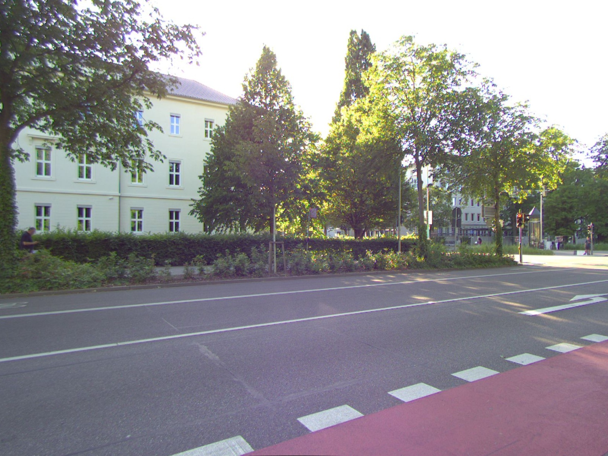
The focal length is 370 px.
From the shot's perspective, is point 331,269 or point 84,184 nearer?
point 331,269

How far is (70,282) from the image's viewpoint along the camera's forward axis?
10.6 metres

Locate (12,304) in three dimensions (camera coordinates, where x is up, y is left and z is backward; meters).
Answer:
(-1.60, 6.35, -8.02)

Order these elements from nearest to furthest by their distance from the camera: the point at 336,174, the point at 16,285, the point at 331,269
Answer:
the point at 16,285 < the point at 331,269 < the point at 336,174

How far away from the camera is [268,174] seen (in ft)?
48.9

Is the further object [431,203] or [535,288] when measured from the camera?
[431,203]

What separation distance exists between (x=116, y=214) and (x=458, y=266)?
25288 mm

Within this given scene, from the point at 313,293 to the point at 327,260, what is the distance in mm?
6324

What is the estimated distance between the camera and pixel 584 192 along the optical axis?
57.2 meters

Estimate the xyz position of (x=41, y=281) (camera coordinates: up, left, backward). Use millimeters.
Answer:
(-1424, 7295, -10264)

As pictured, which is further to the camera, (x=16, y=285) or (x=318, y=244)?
(x=318, y=244)

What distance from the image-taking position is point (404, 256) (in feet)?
60.0

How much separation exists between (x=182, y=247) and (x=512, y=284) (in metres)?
14.0

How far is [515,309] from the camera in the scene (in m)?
7.40

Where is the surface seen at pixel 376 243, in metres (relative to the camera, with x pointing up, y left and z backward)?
(-0.98, -4.78, -24.88)

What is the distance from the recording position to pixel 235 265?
1401cm

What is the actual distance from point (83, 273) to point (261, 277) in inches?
223

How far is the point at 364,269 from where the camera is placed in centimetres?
1615

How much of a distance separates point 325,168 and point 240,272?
495 inches

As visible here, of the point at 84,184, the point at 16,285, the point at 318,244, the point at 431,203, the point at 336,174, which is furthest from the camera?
the point at 431,203

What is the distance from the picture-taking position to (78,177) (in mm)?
28270

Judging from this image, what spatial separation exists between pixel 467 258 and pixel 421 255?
320cm

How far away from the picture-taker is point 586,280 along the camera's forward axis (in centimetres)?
1207
